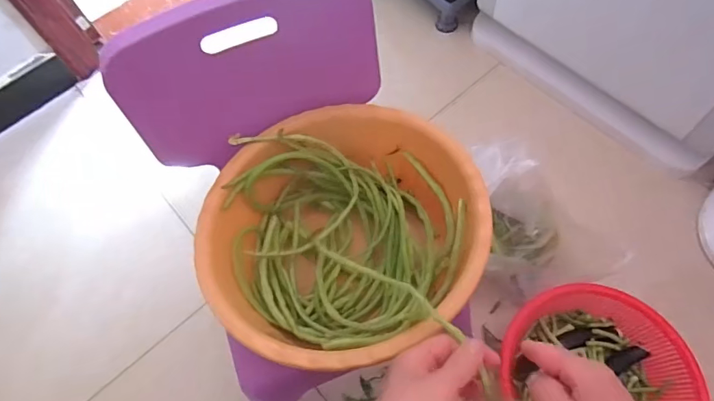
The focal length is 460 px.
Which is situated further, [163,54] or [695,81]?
[695,81]

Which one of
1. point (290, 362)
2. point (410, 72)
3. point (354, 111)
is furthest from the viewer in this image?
point (410, 72)

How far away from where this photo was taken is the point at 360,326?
478 millimetres

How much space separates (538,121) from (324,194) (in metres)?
0.632

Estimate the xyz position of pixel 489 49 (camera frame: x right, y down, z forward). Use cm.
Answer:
(29.4, -33.5, 103.0)

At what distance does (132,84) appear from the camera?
45.4cm

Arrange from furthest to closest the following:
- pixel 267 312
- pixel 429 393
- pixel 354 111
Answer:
pixel 354 111
pixel 267 312
pixel 429 393

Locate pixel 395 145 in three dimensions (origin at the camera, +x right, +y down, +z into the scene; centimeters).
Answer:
(4.7, -6.8, 57.1)

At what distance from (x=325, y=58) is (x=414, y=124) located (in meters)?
0.128

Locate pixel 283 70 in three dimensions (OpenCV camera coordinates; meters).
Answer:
(-0.084, -0.150, 0.532)

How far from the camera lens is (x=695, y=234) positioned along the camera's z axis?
82.1cm

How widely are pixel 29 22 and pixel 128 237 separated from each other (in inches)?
17.69

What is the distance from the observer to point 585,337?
0.718m

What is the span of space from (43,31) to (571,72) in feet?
3.463

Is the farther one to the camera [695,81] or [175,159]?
[695,81]

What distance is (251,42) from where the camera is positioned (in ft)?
1.630

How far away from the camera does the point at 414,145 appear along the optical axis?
550 millimetres

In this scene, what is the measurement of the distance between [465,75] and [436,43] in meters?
0.106

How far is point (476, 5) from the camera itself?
991mm

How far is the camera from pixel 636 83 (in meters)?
0.856

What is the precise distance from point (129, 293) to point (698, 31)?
1062 mm

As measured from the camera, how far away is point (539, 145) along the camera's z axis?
101.2cm

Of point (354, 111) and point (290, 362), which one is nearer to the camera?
point (290, 362)
